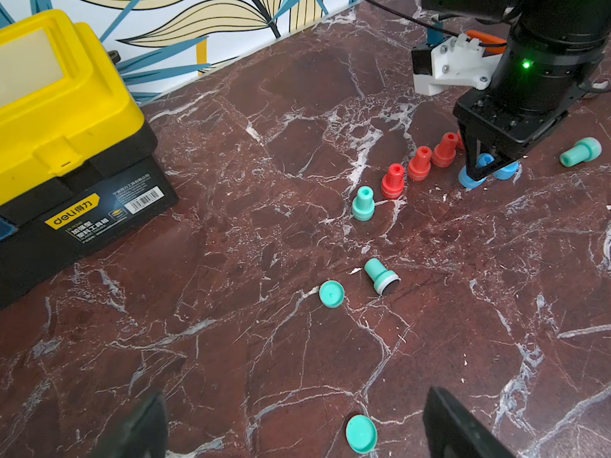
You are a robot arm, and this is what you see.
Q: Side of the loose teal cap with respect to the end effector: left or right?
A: Right.
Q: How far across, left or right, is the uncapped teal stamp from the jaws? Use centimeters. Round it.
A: 9 cm right.
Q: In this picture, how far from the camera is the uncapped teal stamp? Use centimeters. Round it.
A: About 33 cm.
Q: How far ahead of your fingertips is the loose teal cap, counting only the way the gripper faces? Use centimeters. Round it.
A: About 11 cm.
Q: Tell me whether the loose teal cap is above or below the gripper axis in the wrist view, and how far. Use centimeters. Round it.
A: 19 cm down.
